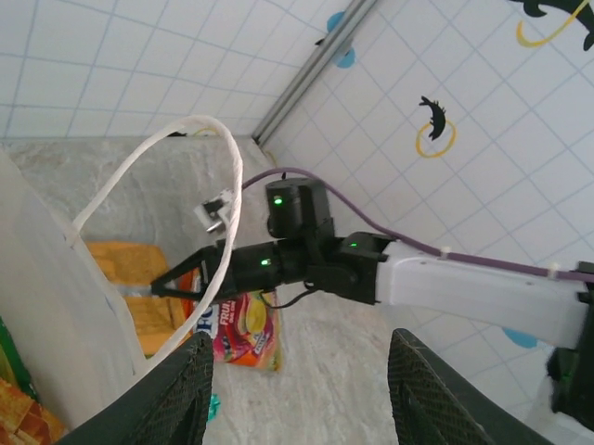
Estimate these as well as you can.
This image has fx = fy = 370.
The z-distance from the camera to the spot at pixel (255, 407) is 47 centimetres.
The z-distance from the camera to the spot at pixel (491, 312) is 34 centimetres.
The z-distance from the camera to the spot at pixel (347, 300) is 72 centimetres.
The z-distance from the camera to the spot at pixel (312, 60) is 78 centimetres.
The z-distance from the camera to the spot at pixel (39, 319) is 22 centimetres.
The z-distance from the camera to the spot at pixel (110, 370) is 18 centimetres.
